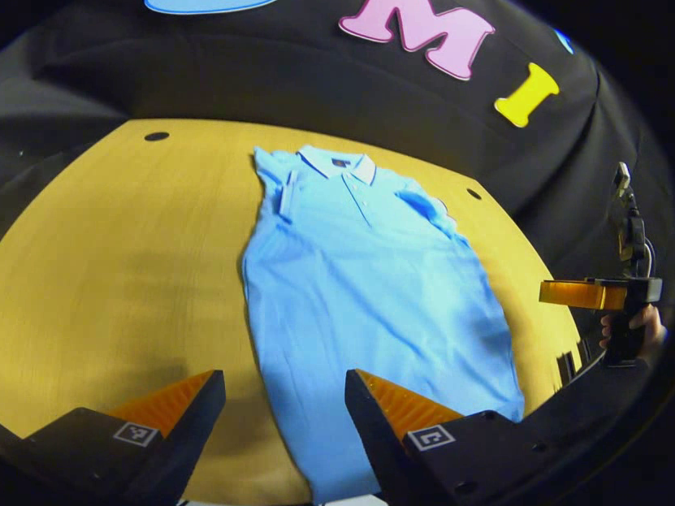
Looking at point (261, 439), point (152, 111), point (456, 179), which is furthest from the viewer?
point (456, 179)

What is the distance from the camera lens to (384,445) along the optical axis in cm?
7.7

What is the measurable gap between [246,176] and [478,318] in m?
0.410

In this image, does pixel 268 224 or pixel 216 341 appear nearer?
pixel 216 341

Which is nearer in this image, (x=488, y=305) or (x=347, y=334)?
(x=347, y=334)

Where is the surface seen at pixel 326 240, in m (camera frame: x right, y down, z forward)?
(-0.012, -0.017, 0.310)

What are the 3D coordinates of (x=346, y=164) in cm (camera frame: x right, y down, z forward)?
(2.4, -20.3, 50.2)

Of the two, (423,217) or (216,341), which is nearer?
(216,341)

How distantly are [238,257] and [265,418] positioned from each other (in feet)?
0.583

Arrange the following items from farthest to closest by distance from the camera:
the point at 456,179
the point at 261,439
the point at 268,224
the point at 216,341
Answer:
1. the point at 456,179
2. the point at 268,224
3. the point at 216,341
4. the point at 261,439

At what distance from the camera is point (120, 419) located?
0.164ft

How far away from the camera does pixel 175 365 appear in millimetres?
154

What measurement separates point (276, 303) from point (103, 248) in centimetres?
20.3

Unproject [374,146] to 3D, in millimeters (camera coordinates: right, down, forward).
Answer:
(108, -321, 642)

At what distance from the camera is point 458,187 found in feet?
2.182

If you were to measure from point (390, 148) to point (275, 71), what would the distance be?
0.375 m

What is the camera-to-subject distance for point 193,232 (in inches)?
10.04

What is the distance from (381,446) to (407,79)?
64.4 cm

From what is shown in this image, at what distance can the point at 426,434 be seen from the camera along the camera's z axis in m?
0.066

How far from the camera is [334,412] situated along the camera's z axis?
172 mm

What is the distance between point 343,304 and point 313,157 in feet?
1.149

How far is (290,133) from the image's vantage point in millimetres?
545

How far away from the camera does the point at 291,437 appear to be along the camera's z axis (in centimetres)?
14.7
